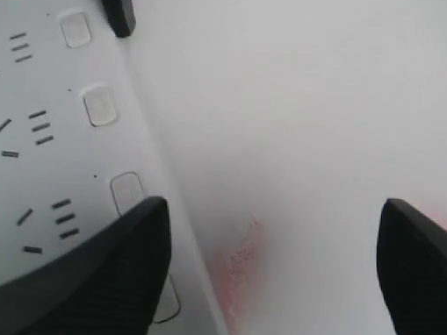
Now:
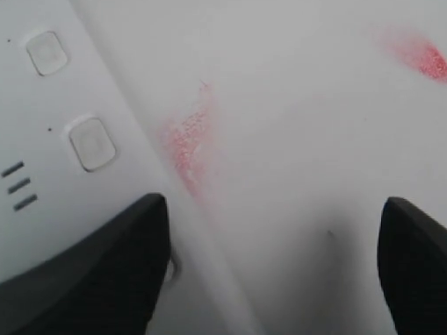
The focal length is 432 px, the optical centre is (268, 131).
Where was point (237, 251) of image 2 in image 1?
out of view
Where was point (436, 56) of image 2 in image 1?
out of view
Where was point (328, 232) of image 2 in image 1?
out of view
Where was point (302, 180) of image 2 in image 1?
[327, 334]
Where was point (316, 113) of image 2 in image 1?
[347, 273]
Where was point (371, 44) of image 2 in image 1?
hidden
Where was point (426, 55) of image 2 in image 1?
hidden
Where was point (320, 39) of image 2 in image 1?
[360, 201]
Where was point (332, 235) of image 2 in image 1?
out of view
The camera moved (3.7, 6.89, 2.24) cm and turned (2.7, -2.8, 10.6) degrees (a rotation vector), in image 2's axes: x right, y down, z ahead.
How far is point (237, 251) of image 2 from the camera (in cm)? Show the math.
In image 1: out of view, so can't triangulate
Estimated depth ≈ 14.7 cm
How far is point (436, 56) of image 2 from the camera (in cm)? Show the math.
In image 1: out of view, so can't triangulate
Estimated depth ≈ 16.4 cm
